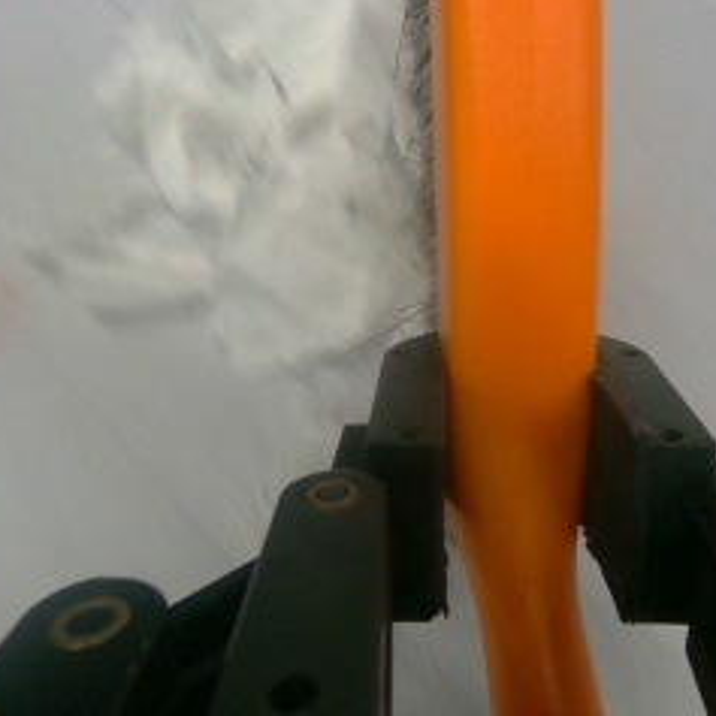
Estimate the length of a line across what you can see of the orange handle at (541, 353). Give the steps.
True size ≈ 2.1 cm
Edges: (445, 353), (593, 353)
Apparent size = 593 - 445 = 148 px
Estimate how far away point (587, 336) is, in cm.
9.2
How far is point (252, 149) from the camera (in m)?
0.190
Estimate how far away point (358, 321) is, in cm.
17.3
